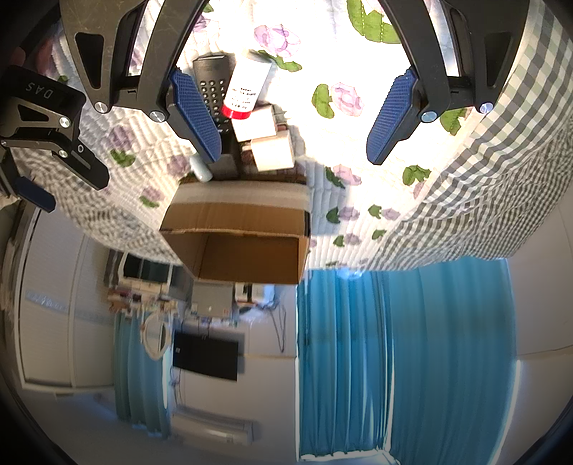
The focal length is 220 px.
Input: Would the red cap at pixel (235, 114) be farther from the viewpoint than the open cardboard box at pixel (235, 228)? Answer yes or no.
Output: no
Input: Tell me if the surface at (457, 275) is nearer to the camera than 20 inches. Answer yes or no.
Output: no
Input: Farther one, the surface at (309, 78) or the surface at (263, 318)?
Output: surface at (263, 318)
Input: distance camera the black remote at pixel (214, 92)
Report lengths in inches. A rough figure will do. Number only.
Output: 9
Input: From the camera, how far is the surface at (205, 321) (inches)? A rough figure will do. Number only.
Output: 67
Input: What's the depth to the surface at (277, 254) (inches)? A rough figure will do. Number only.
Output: 18
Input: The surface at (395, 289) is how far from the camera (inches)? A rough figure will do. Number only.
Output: 72
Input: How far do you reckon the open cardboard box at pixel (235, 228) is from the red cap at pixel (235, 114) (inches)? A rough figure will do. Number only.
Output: 5
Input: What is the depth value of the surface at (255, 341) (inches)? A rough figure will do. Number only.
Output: 75
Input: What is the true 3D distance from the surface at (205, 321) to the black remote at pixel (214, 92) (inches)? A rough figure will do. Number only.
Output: 77
